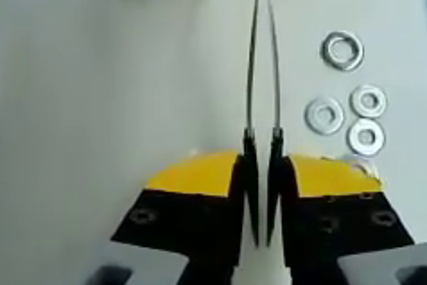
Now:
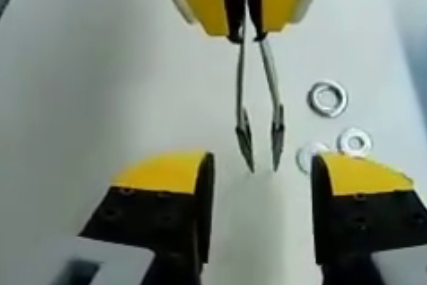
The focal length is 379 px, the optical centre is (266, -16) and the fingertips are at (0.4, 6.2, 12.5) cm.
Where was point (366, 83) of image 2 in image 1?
[385, 36]
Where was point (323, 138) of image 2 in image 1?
[335, 94]
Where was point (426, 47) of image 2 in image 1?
out of view
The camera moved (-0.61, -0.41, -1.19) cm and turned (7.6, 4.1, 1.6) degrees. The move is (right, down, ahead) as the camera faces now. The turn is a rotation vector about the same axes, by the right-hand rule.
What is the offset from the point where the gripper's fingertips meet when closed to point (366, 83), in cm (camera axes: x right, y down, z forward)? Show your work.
In image 1: (385, 36)
Lens distortion: small
With the camera's turn undone = (385, 36) rotated by (-7.6, -4.1, -1.6) degrees = (361, 84)
Parallax in x = 361 − 366 = -5 px, too small to triangulate
Estimated depth ≈ 18.2 cm
Right of the camera ≈ 5.1 cm
Down from the camera ≈ 5.0 cm
From the fingertips = (right, down, depth) − fingertips = (5.1, 5.0, 18.2) − (0.4, 6.2, 12.5) = (4.7, -1.2, 5.7) cm
Between the fingers? no
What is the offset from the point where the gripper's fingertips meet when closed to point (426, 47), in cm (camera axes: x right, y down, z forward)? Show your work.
In image 1: out of view, so can't triangulate
Estimated depth ≈ 20.2 cm
Right of the camera ≈ 9.2 cm
Down from the camera ≈ 3.6 cm
From the fingertips = (right, down, depth) − fingertips = (9.2, 3.6, 20.2) − (0.4, 6.2, 12.5) = (8.8, -2.6, 7.7) cm
Between the fingers? no
